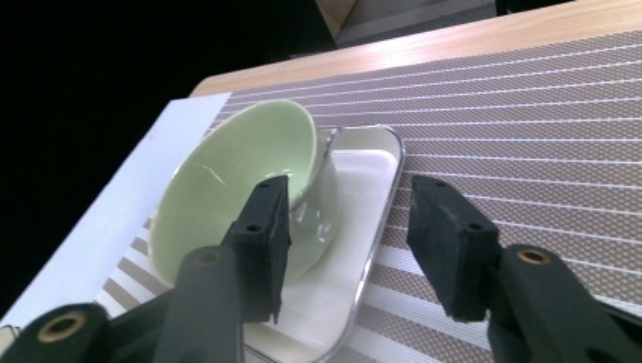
is the spot at (582,233) closer than 10 inches to the camera
1: No 2: Yes
2: Yes
What is the distance between the camera and the spot at (451,274)?
1: 1.8 inches 2: 3.1 inches
2: 3.1 inches
Can you tell how far the spot at (371,100) is from the camera?
1: 1.6 inches 2: 10.4 inches 3: 5.5 inches 4: 2.9 inches
2: 10.4 inches
Give the 3D distance separating the spot at (371,100) and the spot at (342,152).
1: 2.1 inches 2: 0.6 inches 3: 1.1 inches
1: 2.1 inches
is the camera less than 10 inches away from the spot at (597,183)
1: Yes 2: No
1: Yes
